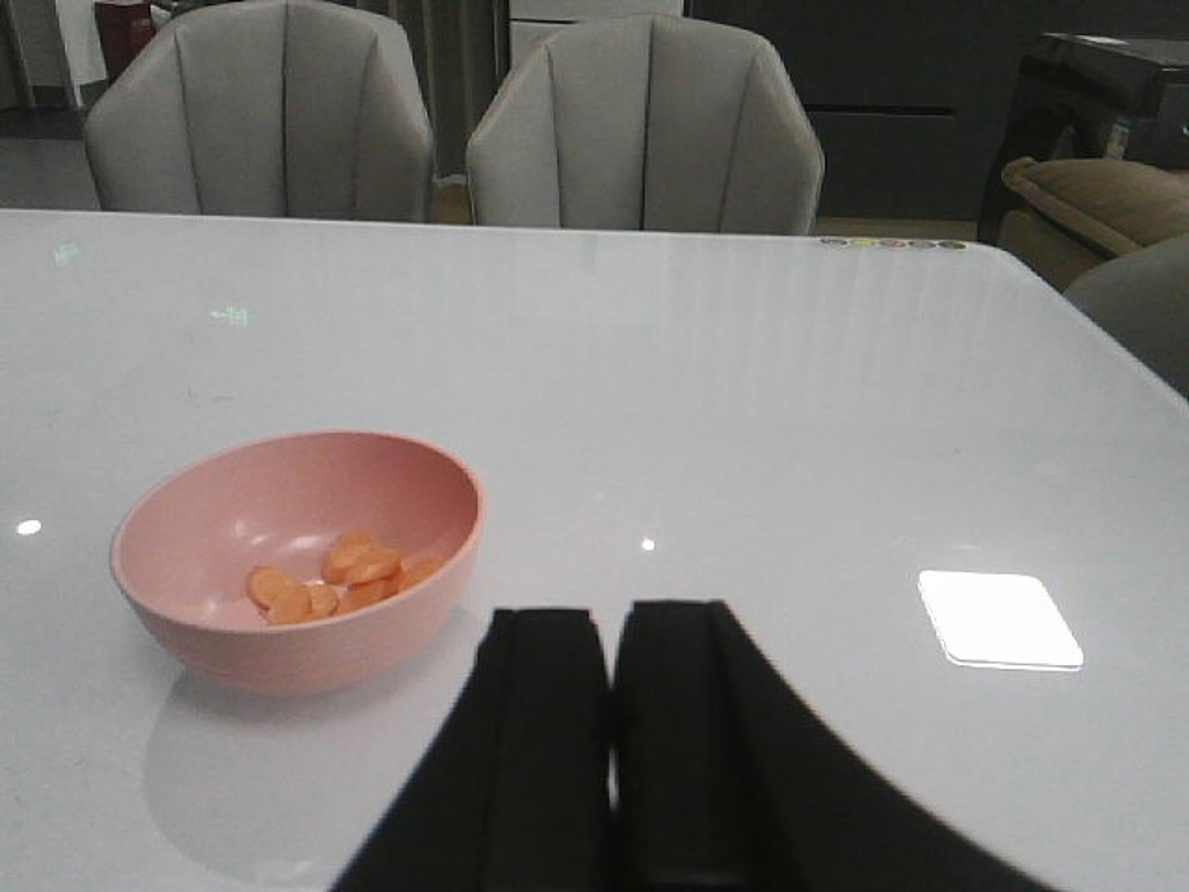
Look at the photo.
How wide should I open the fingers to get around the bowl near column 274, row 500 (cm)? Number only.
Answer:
12.6
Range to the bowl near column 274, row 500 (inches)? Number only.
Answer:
16.0
